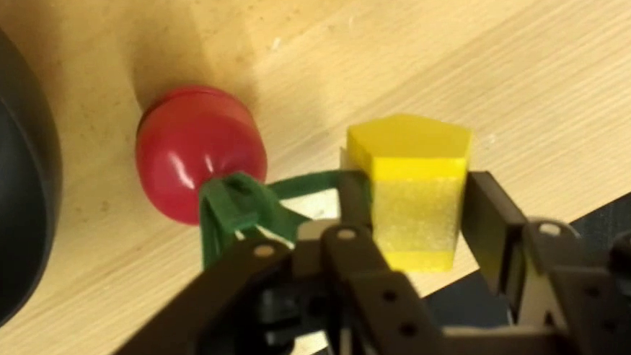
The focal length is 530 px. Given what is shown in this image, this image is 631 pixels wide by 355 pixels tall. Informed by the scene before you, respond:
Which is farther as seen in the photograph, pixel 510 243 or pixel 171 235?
pixel 171 235

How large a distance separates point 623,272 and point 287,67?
163 millimetres

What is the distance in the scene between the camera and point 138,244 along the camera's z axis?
28.1cm

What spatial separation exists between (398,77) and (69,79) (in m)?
0.145

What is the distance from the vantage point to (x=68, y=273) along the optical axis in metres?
0.288

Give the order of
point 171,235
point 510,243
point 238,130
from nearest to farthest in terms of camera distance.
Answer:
point 510,243
point 238,130
point 171,235

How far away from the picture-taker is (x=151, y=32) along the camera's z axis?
0.227 m

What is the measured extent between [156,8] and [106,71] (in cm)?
3.7

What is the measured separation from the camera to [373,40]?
0.764 feet

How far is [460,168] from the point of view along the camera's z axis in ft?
0.506

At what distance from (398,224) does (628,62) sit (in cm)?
16.4

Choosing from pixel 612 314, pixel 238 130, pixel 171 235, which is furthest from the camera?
pixel 171 235

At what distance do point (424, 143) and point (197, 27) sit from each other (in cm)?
11.7

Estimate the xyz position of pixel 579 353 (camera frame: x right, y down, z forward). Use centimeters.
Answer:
(4.0, 2.7, 7.8)

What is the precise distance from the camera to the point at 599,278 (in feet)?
0.321

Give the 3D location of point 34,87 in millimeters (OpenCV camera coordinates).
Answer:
(-99, -32, 193)

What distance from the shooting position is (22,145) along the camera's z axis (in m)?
0.243

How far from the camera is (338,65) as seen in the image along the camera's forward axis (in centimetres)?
23.8

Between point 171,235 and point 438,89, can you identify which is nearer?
point 438,89

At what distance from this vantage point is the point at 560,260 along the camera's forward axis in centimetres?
11.1

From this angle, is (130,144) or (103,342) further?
(103,342)

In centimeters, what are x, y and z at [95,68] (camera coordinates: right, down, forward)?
(-9.4, -4.7, 23.4)

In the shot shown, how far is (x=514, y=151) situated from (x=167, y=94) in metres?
0.169
